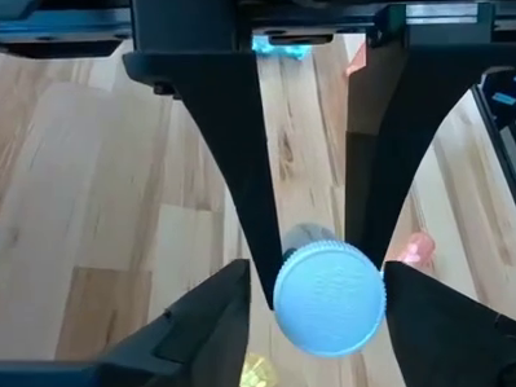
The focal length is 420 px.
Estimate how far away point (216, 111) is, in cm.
10.3
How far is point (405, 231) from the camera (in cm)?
35.6
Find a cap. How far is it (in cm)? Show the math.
Location: (330, 299)
Edge pixels: (329, 241), (329, 356)
Size in pixels = 356 - 241 = 115 px
Real size ≈ 2.7 cm
Distance = focal length × real size / size in pixels = 420 × 2.7 / 115 = 9.9 cm
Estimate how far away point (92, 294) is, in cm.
23.4
